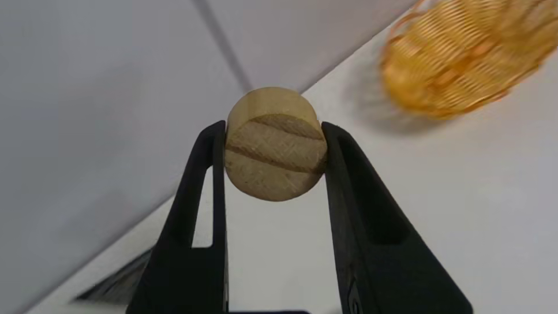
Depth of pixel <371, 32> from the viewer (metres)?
Roughly 0.419 metres

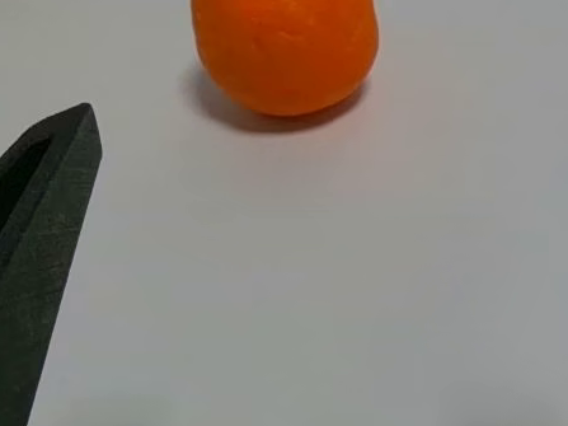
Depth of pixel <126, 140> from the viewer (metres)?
Roughly 0.353 metres

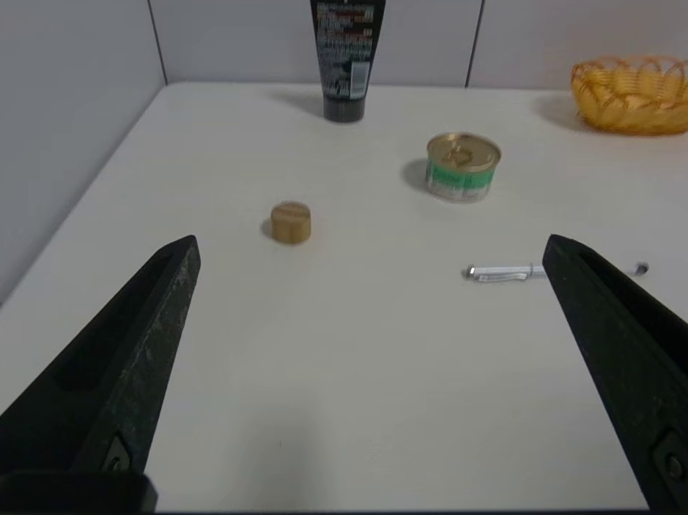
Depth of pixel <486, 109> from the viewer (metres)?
Roughly 0.574 metres

